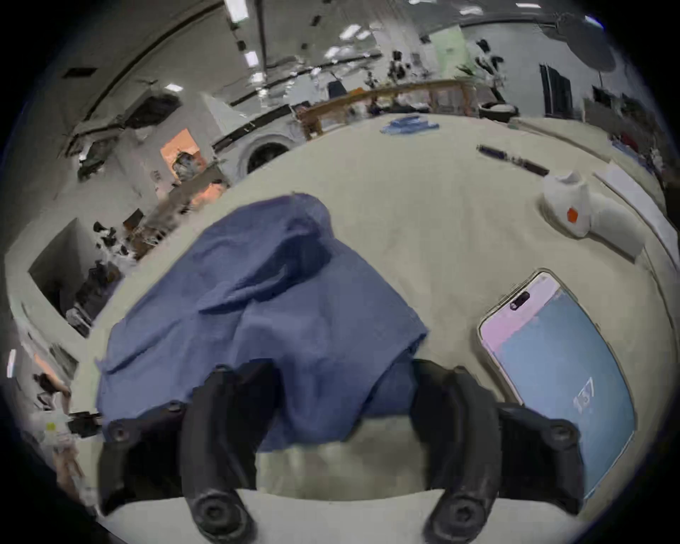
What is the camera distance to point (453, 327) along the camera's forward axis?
4.07 inches

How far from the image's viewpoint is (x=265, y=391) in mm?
127

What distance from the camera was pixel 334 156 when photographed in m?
0.432

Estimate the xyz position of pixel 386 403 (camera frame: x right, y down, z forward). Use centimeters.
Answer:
(3.2, 8.9, 11.5)

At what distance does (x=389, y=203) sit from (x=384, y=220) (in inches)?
1.30

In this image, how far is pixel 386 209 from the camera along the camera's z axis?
0.672 feet

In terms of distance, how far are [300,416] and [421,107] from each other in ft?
15.275

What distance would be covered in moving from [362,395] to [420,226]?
146mm

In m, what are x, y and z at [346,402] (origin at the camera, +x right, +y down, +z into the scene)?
(0.005, 0.088, 0.118)

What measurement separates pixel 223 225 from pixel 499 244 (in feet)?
1.027

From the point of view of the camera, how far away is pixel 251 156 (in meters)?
1.157

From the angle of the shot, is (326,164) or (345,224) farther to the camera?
(326,164)

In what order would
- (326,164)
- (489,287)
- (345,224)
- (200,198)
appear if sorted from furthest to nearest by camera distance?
(200,198)
(326,164)
(345,224)
(489,287)

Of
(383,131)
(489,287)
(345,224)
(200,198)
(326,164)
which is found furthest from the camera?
(200,198)

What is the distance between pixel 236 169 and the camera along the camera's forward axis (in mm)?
1162

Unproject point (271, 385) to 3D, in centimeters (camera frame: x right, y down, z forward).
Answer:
(-5.3, 8.8, 13.5)

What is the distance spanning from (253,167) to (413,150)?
4.244ft

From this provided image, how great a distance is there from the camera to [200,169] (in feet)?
4.160

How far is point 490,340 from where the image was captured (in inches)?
3.29

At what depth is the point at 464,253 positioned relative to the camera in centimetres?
13.4

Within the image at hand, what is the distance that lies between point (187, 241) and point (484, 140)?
2.463 feet

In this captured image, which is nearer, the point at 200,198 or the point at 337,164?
the point at 337,164

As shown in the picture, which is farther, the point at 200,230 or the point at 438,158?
the point at 200,230
